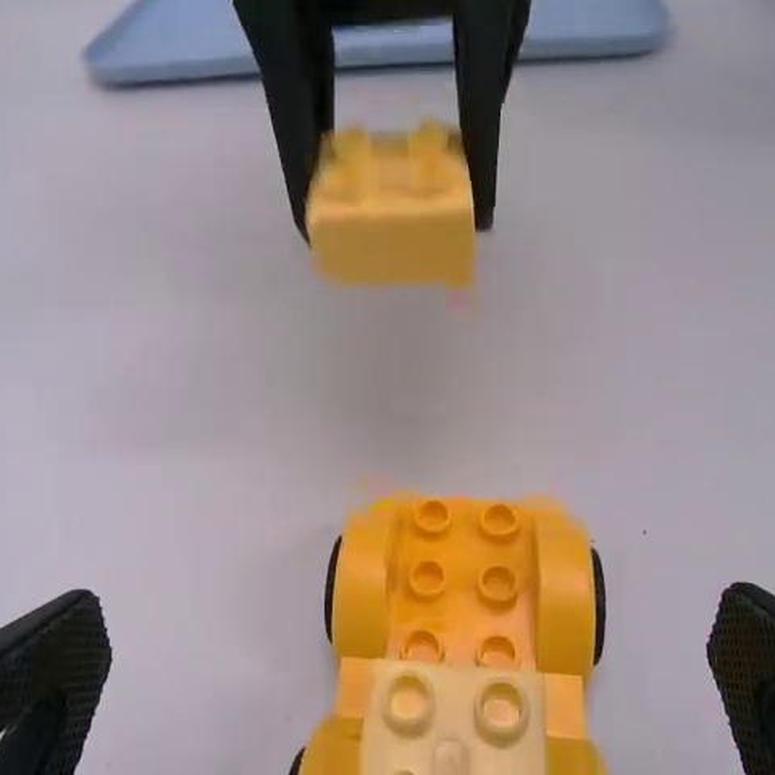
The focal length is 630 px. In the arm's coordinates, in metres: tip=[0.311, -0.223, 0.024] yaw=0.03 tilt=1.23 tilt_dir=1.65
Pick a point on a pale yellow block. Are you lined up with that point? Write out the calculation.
Pale yellow block: at (454, 728)
Spot straight below the gripper: (429, 683)
Error right in the image ~ 0.004 m
Error up in the image ~ -0.007 m
Image right, in the arm's axes = (cos(yaw), sin(yaw)) = (cos(0.03), sin(0.03)) = (1.000, 0.030)
Image up, in the arm's axes = (-sin(yaw), cos(yaw)) = (-0.030, 1.000)
Move = error right * image right + error up * image up = 0.004 * (1.000, 0.030) + (-0.007) * (-0.030, 1.000) = (0.004, -0.007) m
Goal = tip + move = (0.311, -0.223) + (0.004, -0.007) = (0.315, -0.230) m
Distance to move = sqrt(0.004**2 + (-0.007)**2) = 0.008 m
Lined up (within 0.02 m)? 0.008 < 0.02, so yes
